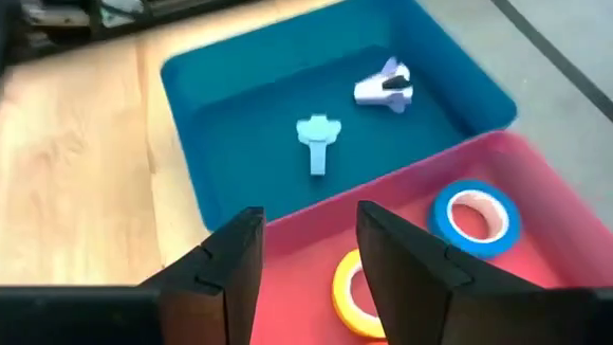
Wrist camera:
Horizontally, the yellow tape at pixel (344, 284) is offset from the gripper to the right.
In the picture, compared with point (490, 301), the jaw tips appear higher.
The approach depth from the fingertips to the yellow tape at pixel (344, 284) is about 9.4 cm.
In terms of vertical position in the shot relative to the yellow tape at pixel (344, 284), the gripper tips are further up.
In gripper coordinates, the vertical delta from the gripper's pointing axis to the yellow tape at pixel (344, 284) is 11.1 cm down.
